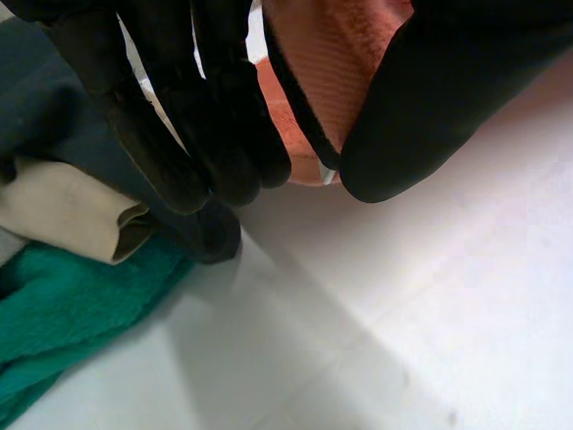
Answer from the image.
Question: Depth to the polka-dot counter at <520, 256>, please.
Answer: polka-dot counter not visible

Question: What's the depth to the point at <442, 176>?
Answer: roughly 235 mm

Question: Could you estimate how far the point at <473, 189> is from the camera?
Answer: roughly 224 mm

